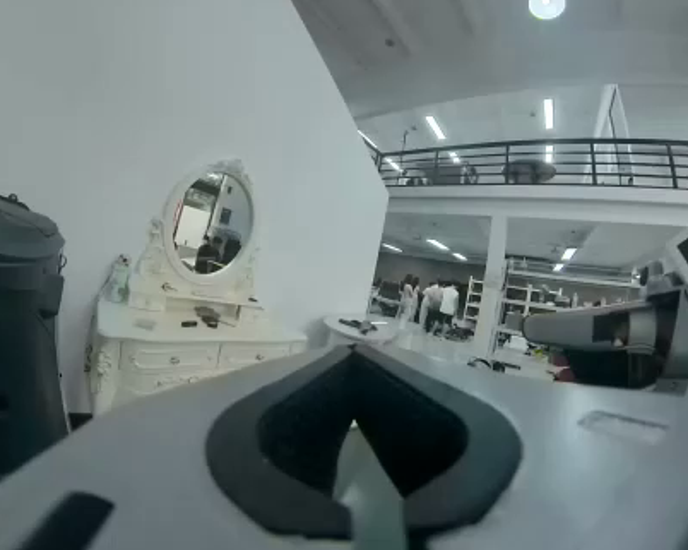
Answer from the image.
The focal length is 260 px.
Query: Distance of the spot at pixel [247, 16] from the lens? Reply in plain English.
Result: 3.5 feet or so.
Query: which of the spot at pixel [146, 98] and the spot at pixel [279, 117] does the camera see from farther away
Reply in plain English.
Result: The spot at pixel [279, 117] is further.
Query: What is the depth value of the spot at pixel [372, 16]? Reply in plain English.
Result: Looks like 10.3 feet.
Query: What distance separates the spot at pixel [237, 256] from the camera? Reply in plain English.
Result: Depth: 4.9 feet.
